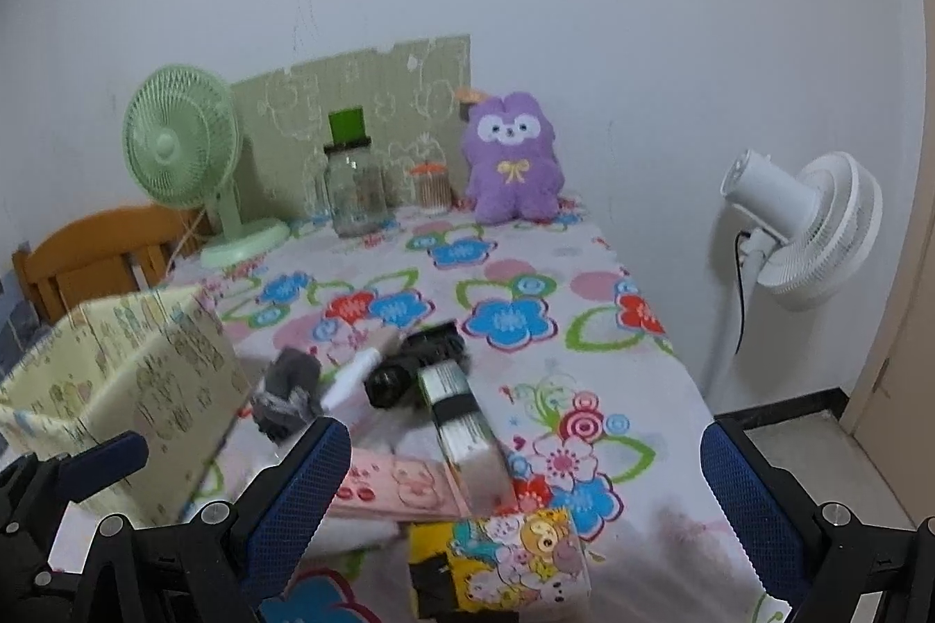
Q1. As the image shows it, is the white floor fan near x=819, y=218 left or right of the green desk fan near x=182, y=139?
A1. right

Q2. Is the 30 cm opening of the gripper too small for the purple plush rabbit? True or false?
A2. false

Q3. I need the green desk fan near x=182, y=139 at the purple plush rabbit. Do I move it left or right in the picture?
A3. right

